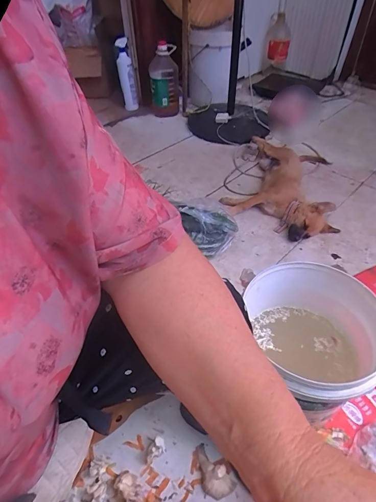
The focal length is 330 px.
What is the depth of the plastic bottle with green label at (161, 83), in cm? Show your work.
Edges: (161, 40), (167, 117)
True size ≈ 41.3 cm
Apparent size = √((167 − 161)² + (117 − 40)²) = 77 px
Depth = focal length × true size ÷ apparent size = 330 × 41.3 ÷ 77 = 177.0 cm
